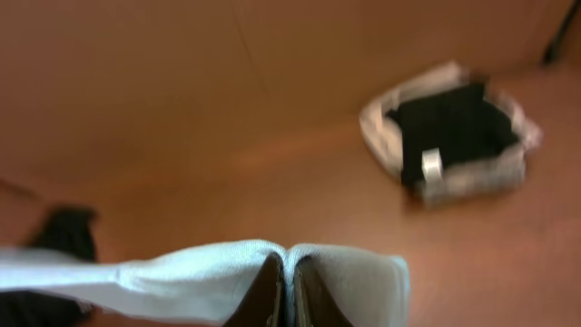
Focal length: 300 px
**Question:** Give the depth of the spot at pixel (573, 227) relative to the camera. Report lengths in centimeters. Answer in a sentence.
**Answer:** The distance between the lens and the spot at pixel (573, 227) is 49.5 cm.

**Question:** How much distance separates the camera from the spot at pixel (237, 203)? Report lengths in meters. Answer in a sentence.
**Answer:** From the viewpoint of this photo, the spot at pixel (237, 203) is 0.721 m away.

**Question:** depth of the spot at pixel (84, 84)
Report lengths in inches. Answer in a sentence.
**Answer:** The camera is separated from the spot at pixel (84, 84) by 23.6 in.

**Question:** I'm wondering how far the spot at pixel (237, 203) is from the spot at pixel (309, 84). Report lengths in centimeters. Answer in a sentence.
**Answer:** The distance of the spot at pixel (309, 84) from the spot at pixel (237, 203) is about 33.0 cm.

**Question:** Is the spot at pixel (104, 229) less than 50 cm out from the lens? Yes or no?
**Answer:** no

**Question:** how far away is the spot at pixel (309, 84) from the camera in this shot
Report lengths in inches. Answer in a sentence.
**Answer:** The camera sees the spot at pixel (309, 84) at a depth of 26.8 in.

